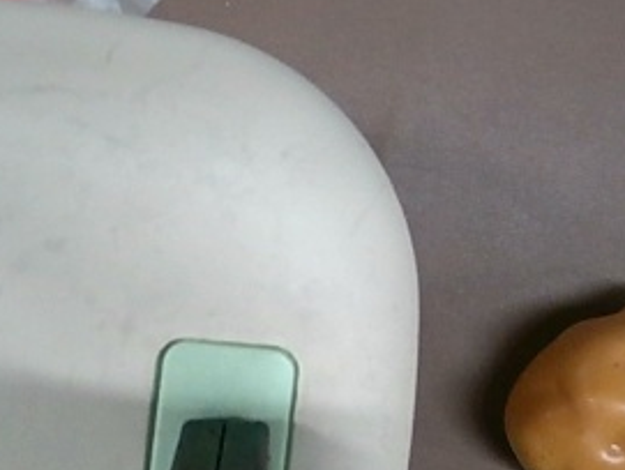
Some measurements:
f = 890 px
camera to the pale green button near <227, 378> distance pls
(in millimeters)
The pale green button near <227, 378> sits about 162mm away.

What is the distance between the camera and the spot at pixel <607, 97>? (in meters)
About 0.352m.

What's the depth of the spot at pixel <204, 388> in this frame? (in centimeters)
Depth: 16.2cm.

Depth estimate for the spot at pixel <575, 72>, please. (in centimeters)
Its depth is about 35.0cm.

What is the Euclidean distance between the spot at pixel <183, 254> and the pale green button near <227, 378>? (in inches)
About 0.9in.

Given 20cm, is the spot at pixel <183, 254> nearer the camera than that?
yes

